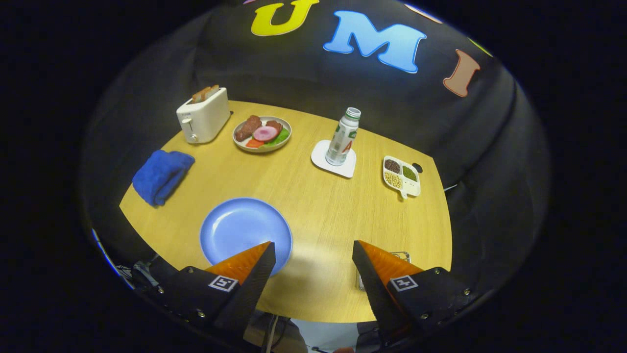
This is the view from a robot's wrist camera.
* **white square coaster pixel:** (342, 170)
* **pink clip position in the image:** Not in the image.
* **plastic bottle (x, y):** (342, 137)
* **closer: point (286, 191) or point (267, 88):** Point (286, 191).
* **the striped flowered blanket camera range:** Not in the image.
* **the white toaster camera depth:** 36.8 cm.
